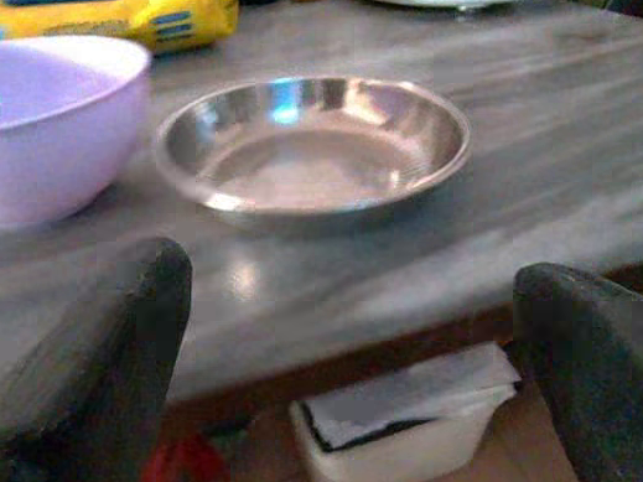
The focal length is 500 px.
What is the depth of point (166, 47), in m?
0.444
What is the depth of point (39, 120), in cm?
18.4
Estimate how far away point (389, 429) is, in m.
0.692
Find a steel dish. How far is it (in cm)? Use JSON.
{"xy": [312, 159], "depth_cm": 27.9}
